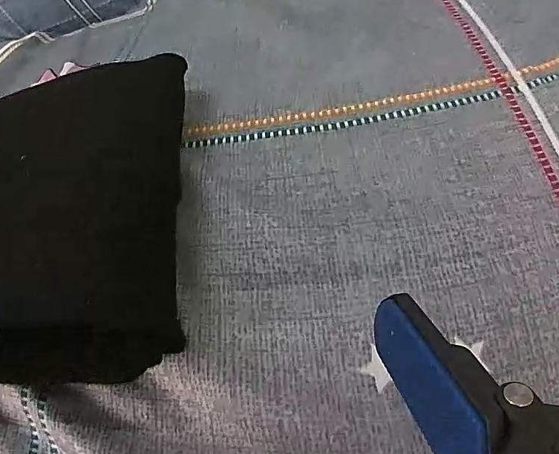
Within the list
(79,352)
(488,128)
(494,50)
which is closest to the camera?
(79,352)

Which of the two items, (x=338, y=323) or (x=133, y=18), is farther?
(x=133, y=18)

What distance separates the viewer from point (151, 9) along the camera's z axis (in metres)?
0.358

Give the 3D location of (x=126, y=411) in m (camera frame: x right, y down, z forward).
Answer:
(-0.056, 0.074, 0.161)

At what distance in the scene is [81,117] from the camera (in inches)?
7.32

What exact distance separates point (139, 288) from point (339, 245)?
0.078 m

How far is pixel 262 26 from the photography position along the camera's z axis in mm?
281

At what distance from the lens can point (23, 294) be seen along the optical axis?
0.492 ft

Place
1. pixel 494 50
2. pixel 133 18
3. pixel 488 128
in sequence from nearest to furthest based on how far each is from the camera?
pixel 488 128
pixel 494 50
pixel 133 18

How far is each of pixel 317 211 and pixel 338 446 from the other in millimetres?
94

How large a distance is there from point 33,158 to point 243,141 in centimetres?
10.1

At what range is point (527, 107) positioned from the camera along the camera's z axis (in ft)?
0.641

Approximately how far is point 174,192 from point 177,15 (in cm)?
20.1

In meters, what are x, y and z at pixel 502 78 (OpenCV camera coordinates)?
(0.119, -0.070, 0.208)

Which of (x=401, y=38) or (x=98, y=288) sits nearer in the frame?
(x=98, y=288)

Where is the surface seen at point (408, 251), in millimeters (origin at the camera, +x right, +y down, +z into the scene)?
(51, 10, 174)

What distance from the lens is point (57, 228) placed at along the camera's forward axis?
162 mm

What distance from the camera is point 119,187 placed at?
0.176 m

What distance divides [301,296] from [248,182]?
62mm

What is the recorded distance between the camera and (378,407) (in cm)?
14.7

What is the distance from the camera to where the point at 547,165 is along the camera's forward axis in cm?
17.7

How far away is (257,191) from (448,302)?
0.315 feet

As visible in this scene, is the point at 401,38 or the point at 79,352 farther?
the point at 401,38
